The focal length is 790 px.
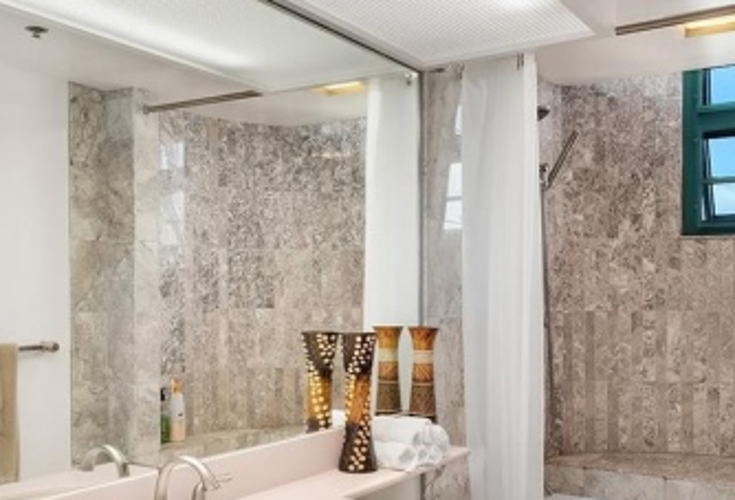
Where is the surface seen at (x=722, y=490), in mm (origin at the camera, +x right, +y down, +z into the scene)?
(1428, 974, 3127)

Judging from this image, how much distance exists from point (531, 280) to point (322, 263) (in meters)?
0.80

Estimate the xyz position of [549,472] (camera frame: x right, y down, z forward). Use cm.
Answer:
(82, 101, 350)

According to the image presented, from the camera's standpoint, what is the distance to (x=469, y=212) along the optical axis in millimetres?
2781

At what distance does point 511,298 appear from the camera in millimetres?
2701

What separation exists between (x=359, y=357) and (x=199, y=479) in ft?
2.24

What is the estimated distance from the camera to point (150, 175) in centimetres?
175

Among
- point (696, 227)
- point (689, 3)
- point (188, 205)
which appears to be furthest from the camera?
point (696, 227)

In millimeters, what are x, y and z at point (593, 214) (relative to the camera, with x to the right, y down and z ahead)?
(1115, -156, 3977)

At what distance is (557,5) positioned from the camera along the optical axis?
2273 millimetres

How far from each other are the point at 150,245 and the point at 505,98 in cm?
148

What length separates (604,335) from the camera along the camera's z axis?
3.89m

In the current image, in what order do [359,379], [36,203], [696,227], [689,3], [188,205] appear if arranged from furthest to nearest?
1. [696,227]
2. [689,3]
3. [359,379]
4. [188,205]
5. [36,203]

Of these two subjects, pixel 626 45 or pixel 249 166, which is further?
pixel 626 45

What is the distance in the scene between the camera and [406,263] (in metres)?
2.71

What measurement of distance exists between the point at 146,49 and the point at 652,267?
277 cm

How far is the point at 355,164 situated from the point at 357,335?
0.53 meters

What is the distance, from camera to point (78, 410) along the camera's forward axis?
1.57 meters

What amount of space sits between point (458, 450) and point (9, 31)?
1.73m

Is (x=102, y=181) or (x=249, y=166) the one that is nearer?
(x=102, y=181)

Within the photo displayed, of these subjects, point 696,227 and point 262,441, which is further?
point 696,227

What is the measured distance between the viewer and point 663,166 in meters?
3.84

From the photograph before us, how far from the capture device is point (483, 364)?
2741 mm
